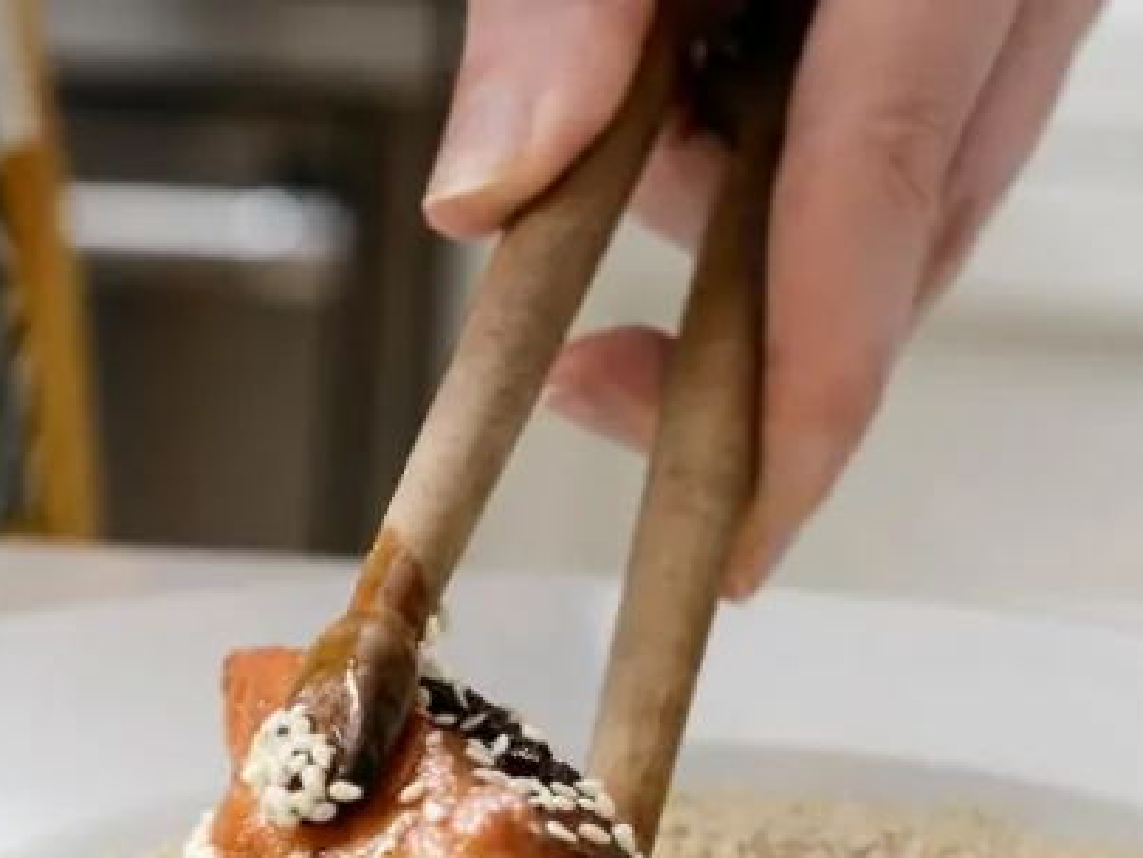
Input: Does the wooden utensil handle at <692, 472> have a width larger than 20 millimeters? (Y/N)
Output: N.
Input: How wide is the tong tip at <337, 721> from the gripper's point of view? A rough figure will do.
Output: Around 10 millimeters.
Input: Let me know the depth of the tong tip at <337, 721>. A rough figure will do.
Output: Around 344 millimeters.
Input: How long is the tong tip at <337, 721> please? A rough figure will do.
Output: Around 21 millimeters.
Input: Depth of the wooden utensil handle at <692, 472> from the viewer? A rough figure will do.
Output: Around 376 millimeters.
